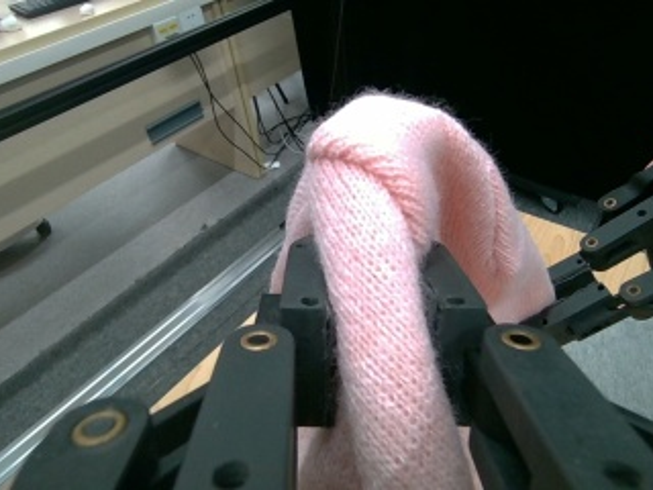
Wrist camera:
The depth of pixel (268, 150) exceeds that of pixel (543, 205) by forty-three centimetres.
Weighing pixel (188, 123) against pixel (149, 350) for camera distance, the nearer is pixel (149, 350).
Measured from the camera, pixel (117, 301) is one hundred thirty-six centimetres away.
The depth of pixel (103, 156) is one hundred twenty-six centimetres.
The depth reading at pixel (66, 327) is one hundred thirty centimetres.
